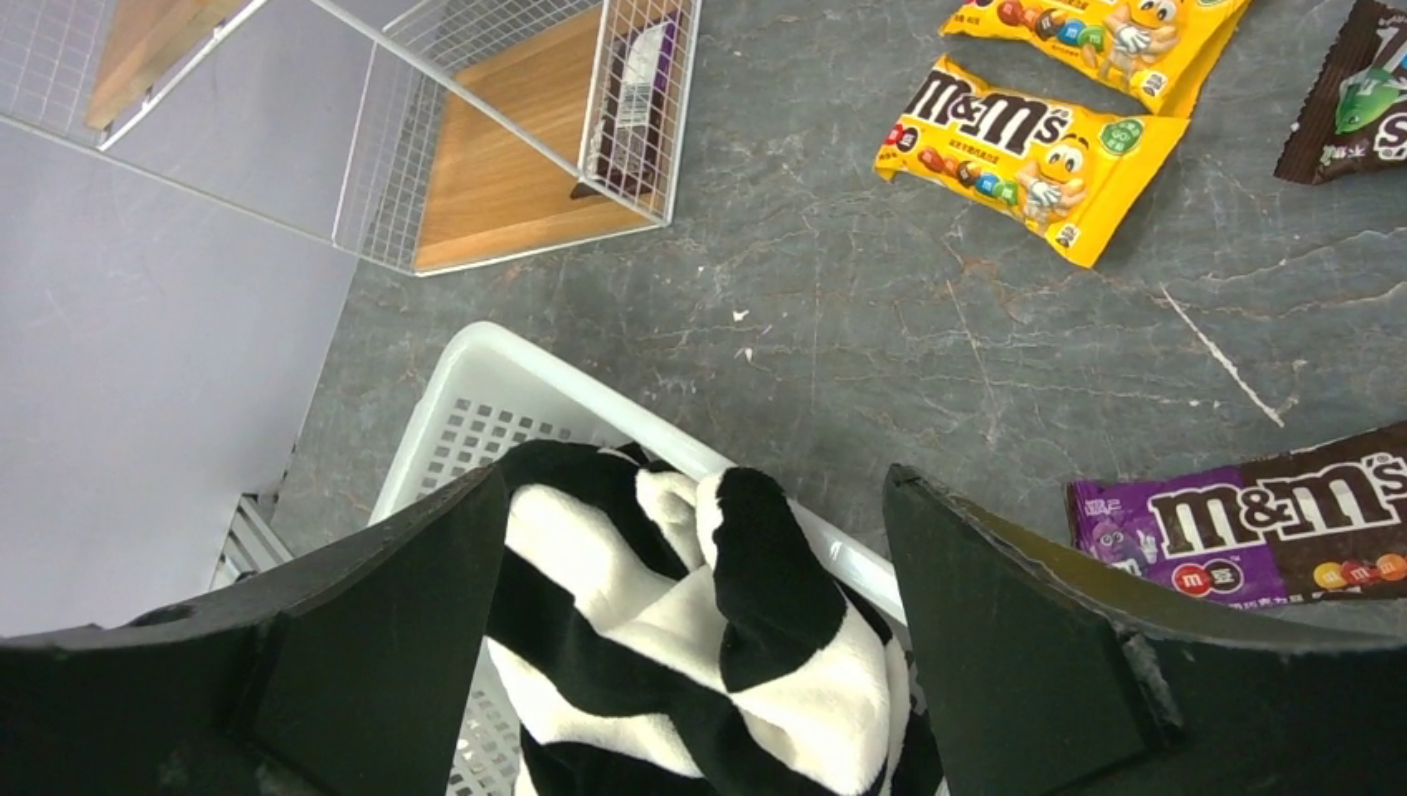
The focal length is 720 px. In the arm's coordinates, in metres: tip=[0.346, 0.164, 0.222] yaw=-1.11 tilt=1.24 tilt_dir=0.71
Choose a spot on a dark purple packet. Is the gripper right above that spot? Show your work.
Dark purple packet: pixel (1268, 531)
Going straight down, the gripper lands at: (984, 543)
Gap right in the image ≈ 0.099 m
Gap up in the image ≈ -0.002 m
Image right, in the arm's axes = (cos(yaw), sin(yaw)) = (cos(-1.11), sin(-1.11)) = (0.445, -0.896)
Image up, in the arm's axes = (-sin(yaw), cos(yaw)) = (0.896, 0.445)
Move = gap right · image right + gap up · image up = 0.099 · (0.445, -0.896) + (-0.002) · (0.896, 0.445) = (0.042, -0.090) m
Target = tip + move = (0.346, 0.164) + (0.042, -0.090) = (0.388, 0.074) m
Length of the move = √(0.042² + (-0.090)²) = 0.099 m
Lined up (within 0.02 m)? 0.099 ≥ 0.02, so no
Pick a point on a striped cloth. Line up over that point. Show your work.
Striped cloth: pixel (705, 670)
Going straight down, the gripper lands at: (984, 543)
Gap right in the image ≈ -0.089 m
Gap up in the image ≈ -0.051 m
Image right, in the arm's axes = (cos(yaw), sin(yaw)) = (cos(-1.11), sin(-1.11)) = (0.445, -0.896)
Image up, in the arm's axes = (-sin(yaw), cos(yaw)) = (0.896, 0.445)
Move = gap right · image right + gap up · image up = -0.089 · (0.445, -0.896) + (-0.051) · (0.896, 0.445) = (-0.085, 0.057) m
Target = tip + move = (0.346, 0.164) + (-0.085, 0.057) = (0.261, 0.221) m
Length of the move = √((-0.085)² + 0.057²) = 0.102 m
Lined up before moving (within 0.02 m)? 0.102 ≥ 0.02, so no
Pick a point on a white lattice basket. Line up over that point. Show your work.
White lattice basket: pixel (510, 397)
Going straight down, the gripper lands at: (984, 543)
Gap right in the image ≈ -0.246 m
Gap up in the image ≈ 0.093 m
Image right, in the arm's axes = (cos(yaw), sin(yaw)) = (cos(-1.11), sin(-1.11)) = (0.445, -0.896)
Image up, in the arm's axes = (-sin(yaw), cos(yaw)) = (0.896, 0.445)
Move = gap right · image right + gap up · image up = -0.246 · (0.445, -0.896) + 0.093 · (0.896, 0.445) = (-0.026, 0.262) m
Target = tip + move = (0.346, 0.164) + (-0.026, 0.262) = (0.320, 0.426) m
Length of the move = √((-0.026)² + 0.262²) = 0.263 m
Lined up before moving (within 0.02 m)? 0.263 ≥ 0.02, so no
